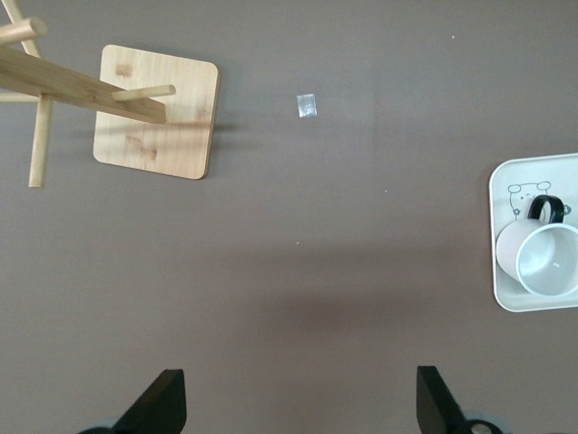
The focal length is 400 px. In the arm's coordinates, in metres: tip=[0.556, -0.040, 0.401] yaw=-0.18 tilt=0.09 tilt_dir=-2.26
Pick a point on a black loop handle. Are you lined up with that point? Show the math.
Black loop handle: at (556, 215)
Where the gripper would land: (332, 226)
Offset right in the image ≈ 0.275 m
Offset up in the image ≈ 0.019 m
Image right, in the arm's axes = (cos(yaw), sin(yaw)) = (cos(-0.18), sin(-0.18)) = (0.984, -0.179)
Image up, in the arm's axes = (-sin(yaw), cos(yaw)) = (0.179, 0.984)
Move = offset right * image right + offset up * image up = 0.275 * (0.984, -0.179) + 0.019 * (0.179, 0.984) = (0.274, -0.031) m
Goal = tip + move = (0.556, -0.040) + (0.274, -0.031) = (0.830, -0.071) m
Distance to move = sqrt(0.274^2 + (-0.031)^2) = 0.276 m
Lined up (within 0.02 m)? 0.276 >= 0.02, so no
